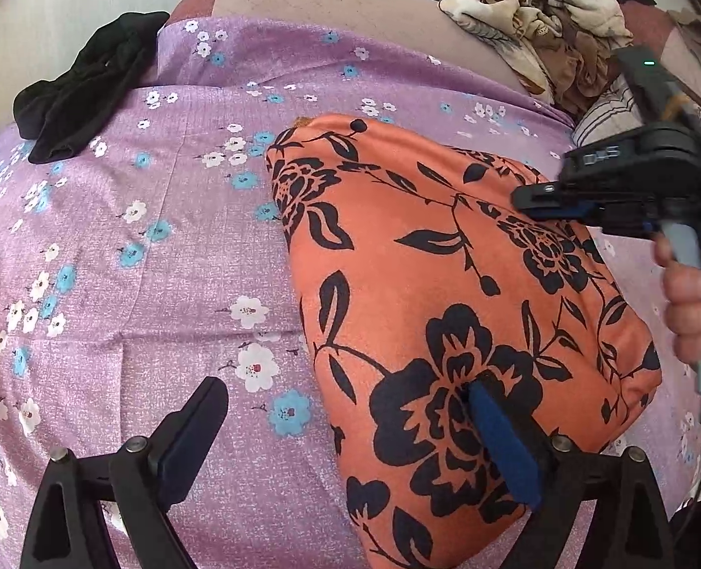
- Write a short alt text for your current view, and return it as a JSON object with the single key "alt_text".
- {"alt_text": "A gripper's view of a folded floral cloth on a flowered sheet, with a hand holding a second device at the right."}
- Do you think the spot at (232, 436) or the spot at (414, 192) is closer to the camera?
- the spot at (232, 436)
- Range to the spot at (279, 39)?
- about 338 mm
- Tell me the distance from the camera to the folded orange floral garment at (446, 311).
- about 116 mm
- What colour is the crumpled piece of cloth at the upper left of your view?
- The cloth at the upper left is black.
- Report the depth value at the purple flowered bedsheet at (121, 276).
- about 167 mm
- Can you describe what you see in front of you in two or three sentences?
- A folded piece of patterned fabric lies on a flowered sheet, with the jaws of a gripper in the foreground. On the right, a hand is holding another dark gripper-like device against the fabric. A dark piece of cloth lies at the upper left, and more crumpled fabrics are piled at the upper right.
